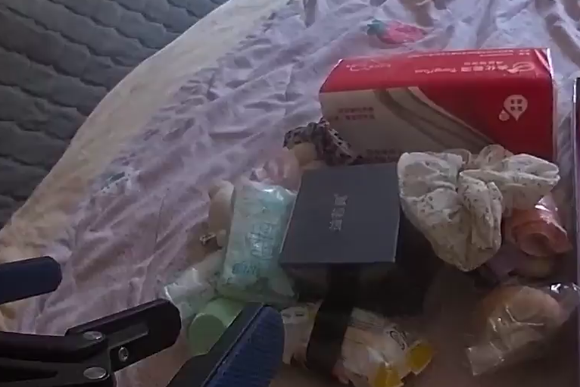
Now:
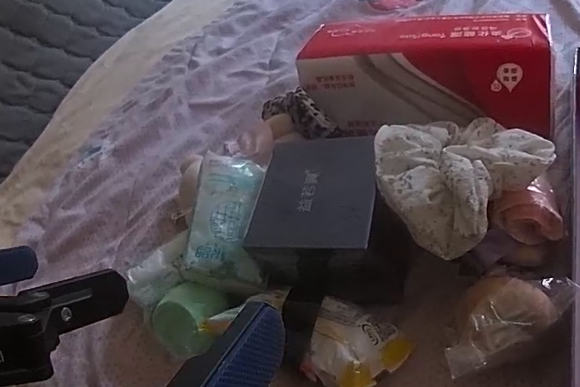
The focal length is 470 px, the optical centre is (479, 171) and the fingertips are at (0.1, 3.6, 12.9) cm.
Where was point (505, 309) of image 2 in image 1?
[519, 312]
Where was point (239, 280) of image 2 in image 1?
[273, 294]
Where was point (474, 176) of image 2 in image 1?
[489, 197]
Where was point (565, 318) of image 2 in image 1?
[572, 319]
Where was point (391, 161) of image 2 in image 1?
[413, 185]
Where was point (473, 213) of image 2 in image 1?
[489, 228]
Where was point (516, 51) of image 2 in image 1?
[521, 84]
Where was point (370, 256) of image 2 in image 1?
[396, 270]
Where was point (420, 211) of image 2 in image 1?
[441, 229]
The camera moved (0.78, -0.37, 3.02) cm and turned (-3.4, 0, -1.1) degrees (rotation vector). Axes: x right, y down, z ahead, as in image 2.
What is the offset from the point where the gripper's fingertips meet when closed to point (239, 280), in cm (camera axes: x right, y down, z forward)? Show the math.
Same point in image 1: (273, 294)
Lens distortion: too large to triangulate
Depth ≈ 23.7 cm
Right of the camera ≈ -13.7 cm
Down from the camera ≈ 6.2 cm
Offset = (right, down, depth) - fingertips = (-13.7, 6.2, 23.7) - (0.1, 3.6, 12.9) = (-13.8, 2.6, 10.8) cm
Between the fingers? no
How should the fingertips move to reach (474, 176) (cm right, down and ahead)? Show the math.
Same point in image 1: (489, 197)
Lens distortion: small
Without the rotation = (489, 197) rotated by (3.4, 0, 1.1) degrees = (489, 169)
Shift in x = 489 - 474 = 15 px
Pixels from centre = 489 - 479 = 10 px
Depth = (focal length * move right - pixels from centre * move ahead) / shift = (470 * 0.78 - 10 * 3.02) / 15 = (366.6 - 30.2) / 15 = 336.4 / 15 = 22.4 cm
Right of the camera = (x - centre x) * depth / focal length = (474 - 479) * 22.4 / 470 = -0.2 cm
Down from the camera = (y - centre y) * depth / focal length = (176 - 171) * 22.4 / 470 = 0.2 cm
Offset = (right, down, depth) - fingertips = (-0.2, 0.2, 22.4) - (0.1, 3.6, 12.9) = (-0.3, -3.4, 9.5) cm
Between the fingers? no
